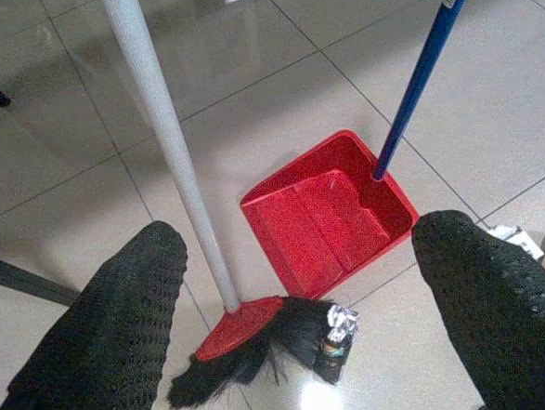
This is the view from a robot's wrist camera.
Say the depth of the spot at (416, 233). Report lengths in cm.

10.3 centimetres

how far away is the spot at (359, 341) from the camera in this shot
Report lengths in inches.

26.3 inches

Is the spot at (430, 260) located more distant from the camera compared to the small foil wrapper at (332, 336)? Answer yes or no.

no

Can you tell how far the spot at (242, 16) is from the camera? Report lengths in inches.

39.8 inches

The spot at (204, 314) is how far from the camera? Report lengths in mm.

696 millimetres

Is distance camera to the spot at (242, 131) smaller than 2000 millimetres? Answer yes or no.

yes

